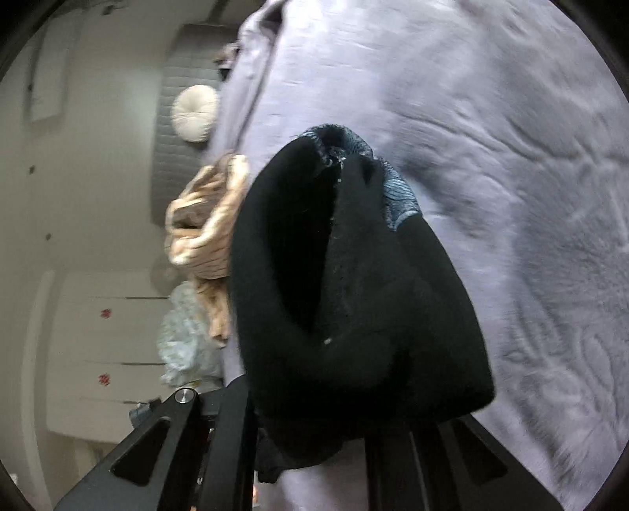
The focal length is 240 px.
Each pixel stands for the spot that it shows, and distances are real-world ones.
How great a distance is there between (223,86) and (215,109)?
0.154 meters

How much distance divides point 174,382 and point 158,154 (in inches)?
60.15

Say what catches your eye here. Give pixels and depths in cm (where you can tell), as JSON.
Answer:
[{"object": "pale patterned garment", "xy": [188, 338], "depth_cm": 80.1}, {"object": "pants", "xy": [354, 295]}, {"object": "grey headboard", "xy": [173, 165], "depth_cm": 148.8}, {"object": "round white cushion", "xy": [194, 112], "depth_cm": 111.6}]

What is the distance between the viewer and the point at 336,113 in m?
0.181

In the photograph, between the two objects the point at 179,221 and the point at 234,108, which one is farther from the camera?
the point at 234,108

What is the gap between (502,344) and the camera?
0.080 metres

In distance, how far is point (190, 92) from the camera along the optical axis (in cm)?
105.0

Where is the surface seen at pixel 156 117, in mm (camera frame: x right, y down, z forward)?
(-1044, -1021, 1159)

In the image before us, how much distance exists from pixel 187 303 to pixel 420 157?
101.7cm

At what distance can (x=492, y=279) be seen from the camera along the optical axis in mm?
87

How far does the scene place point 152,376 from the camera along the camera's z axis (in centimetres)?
172.0

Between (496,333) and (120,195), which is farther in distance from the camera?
(120,195)

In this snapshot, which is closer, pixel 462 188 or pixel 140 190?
pixel 462 188

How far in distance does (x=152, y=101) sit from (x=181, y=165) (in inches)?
22.40

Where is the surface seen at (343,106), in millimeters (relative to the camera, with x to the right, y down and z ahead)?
(28, -138, 173)

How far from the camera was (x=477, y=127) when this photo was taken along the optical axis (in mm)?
77

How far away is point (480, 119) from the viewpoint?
7.4 centimetres

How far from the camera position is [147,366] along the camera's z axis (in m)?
1.748
